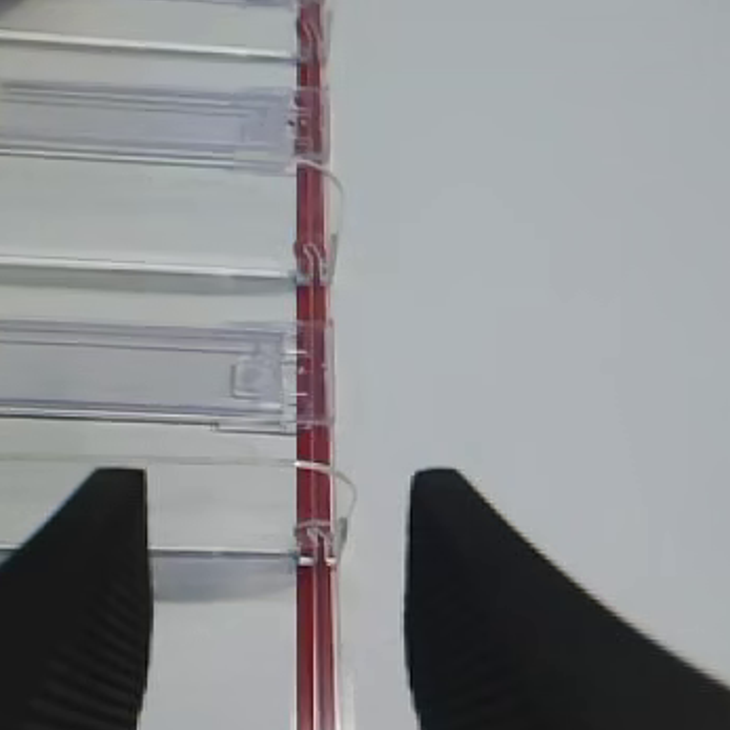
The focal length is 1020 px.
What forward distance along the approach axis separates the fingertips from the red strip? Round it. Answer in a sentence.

That'd be 0.12 m.

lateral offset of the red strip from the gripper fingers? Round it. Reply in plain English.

0.01 m to the right to line up with the red strip.

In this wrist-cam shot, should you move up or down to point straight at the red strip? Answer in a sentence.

Head down to aim at the red strip.

